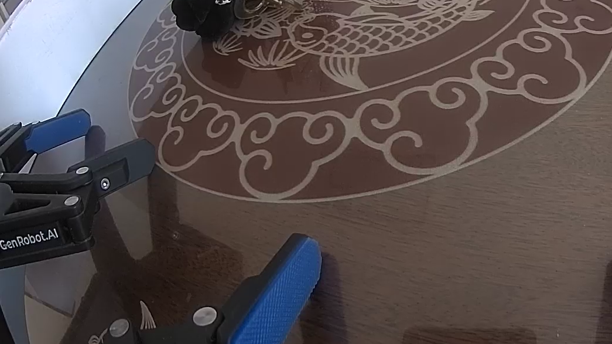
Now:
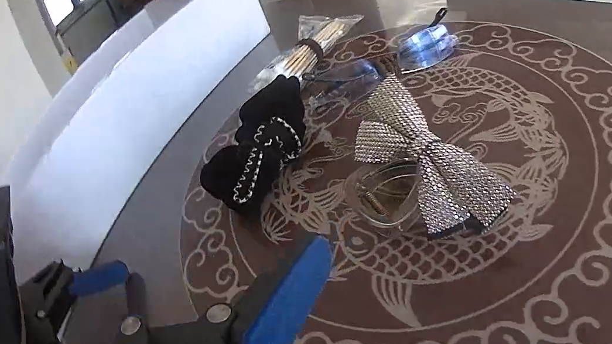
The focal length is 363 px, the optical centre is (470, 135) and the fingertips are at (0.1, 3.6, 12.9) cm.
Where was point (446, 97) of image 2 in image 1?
out of view
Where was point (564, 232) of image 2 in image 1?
[505, 15]
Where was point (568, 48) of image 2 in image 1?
out of view
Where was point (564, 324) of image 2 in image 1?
[512, 80]
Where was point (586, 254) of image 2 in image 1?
[527, 30]
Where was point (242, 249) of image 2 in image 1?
[191, 70]
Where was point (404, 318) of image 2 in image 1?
[351, 84]
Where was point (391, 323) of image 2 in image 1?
[337, 90]
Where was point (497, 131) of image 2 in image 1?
out of view
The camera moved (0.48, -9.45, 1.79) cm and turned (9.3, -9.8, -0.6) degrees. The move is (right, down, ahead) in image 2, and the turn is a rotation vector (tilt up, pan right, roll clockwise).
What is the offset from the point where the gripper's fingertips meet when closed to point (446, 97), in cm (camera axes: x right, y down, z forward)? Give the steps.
Same point in image 1: out of view, so can't triangulate
Depth ≈ 29.9 cm
Right of the camera = (x − centre x) × depth / focal length = (446 − 470) × 29.9 / 363 = -2.0 cm
Down from the camera = (y − centre y) × depth / focal length = (97 − 135) × 29.9 / 363 = -3.1 cm
Offset = (right, down, depth) − fingertips = (-2.0, -3.1, 29.9) − (0.1, 3.6, 12.9) = (-2.1, -6.7, 17.0) cm
Between the fingers? no
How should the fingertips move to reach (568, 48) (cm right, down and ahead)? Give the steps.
Same point in image 1: out of view, so can't triangulate
Depth ≈ 33.1 cm
Right of the camera ≈ 9.4 cm
Down from the camera ≈ -8.4 cm
Offset = (right, down, depth) − fingertips = (9.4, -8.4, 33.1) − (0.1, 3.6, 12.9) = (9.3, -12.0, 20.2) cm
Between the fingers? no
